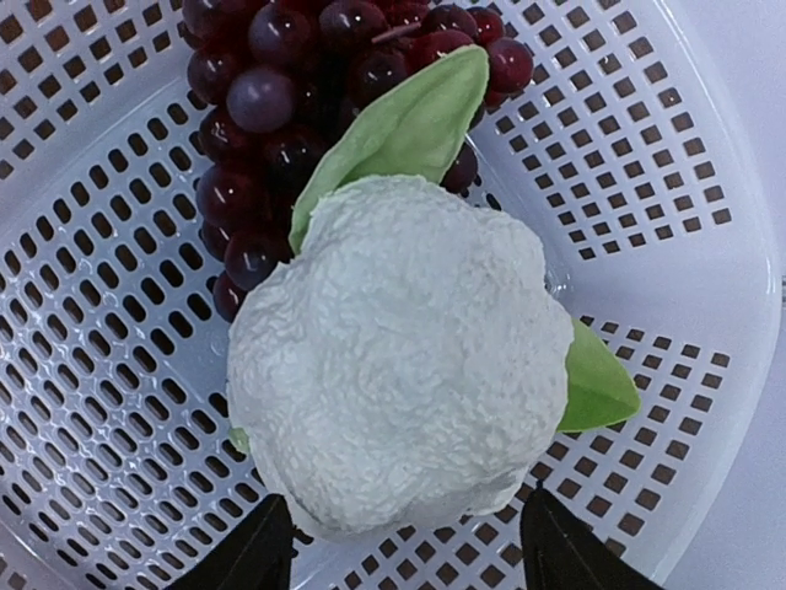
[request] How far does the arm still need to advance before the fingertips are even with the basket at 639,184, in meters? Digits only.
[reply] 0.089
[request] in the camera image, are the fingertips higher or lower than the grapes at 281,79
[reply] Lower
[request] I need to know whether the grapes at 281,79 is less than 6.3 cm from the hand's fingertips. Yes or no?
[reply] No
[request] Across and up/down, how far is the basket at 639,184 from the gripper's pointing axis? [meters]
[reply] right: 0.095, up: 0.068
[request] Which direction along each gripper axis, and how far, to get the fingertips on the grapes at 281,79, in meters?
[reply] left: 0.033, up: 0.099, forward: 0.049
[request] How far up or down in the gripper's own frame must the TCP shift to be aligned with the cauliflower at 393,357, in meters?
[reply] up: 0.043
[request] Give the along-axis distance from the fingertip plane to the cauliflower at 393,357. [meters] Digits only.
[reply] 0.007
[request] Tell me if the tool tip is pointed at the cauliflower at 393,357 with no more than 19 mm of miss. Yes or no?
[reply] No
